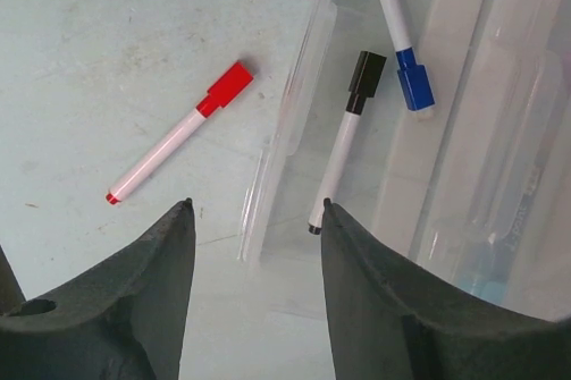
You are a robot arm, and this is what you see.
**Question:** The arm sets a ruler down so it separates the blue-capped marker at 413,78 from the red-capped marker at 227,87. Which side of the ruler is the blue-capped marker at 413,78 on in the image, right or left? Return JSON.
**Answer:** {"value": "right"}

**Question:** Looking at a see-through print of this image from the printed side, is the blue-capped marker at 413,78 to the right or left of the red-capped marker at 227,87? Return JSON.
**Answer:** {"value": "right"}

